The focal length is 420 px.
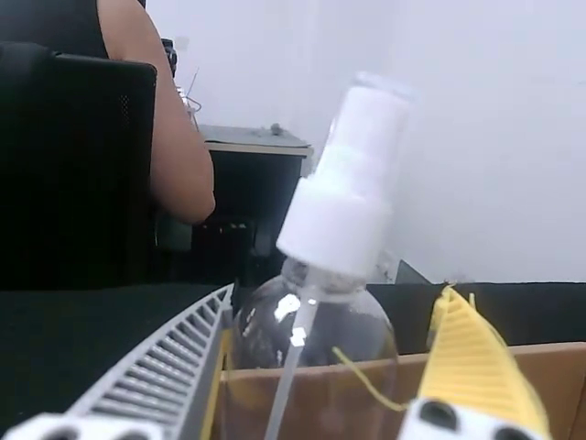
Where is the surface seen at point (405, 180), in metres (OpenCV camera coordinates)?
(0.370, -0.107, 1.256)

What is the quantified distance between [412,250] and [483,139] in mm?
379

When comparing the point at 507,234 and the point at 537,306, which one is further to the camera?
the point at 507,234

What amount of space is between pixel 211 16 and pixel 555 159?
158.6 cm

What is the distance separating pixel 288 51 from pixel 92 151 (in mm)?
1614

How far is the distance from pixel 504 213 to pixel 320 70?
4.060ft

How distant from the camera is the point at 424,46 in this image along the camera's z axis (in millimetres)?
1197

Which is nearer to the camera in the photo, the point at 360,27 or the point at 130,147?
the point at 130,147

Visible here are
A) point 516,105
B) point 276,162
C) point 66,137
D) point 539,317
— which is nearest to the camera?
point 539,317

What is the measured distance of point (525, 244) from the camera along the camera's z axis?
2.707 ft

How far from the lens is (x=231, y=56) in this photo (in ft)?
6.33

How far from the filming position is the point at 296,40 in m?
1.91

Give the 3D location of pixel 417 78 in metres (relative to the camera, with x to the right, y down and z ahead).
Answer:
(0.395, -0.403, 1.225)

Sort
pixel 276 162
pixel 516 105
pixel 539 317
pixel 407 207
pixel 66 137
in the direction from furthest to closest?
pixel 276 162 > pixel 407 207 > pixel 516 105 > pixel 66 137 > pixel 539 317

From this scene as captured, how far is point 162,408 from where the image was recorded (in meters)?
0.08

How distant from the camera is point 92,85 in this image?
17.79 inches

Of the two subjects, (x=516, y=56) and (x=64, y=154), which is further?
(x=516, y=56)

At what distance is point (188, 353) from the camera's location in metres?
0.10

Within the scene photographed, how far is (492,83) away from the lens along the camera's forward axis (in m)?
0.94

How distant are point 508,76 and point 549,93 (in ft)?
0.40

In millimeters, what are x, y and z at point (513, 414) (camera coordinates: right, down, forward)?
(43, 37, 78)

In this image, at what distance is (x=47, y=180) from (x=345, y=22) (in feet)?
5.21

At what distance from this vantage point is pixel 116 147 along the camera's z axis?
1.594 feet
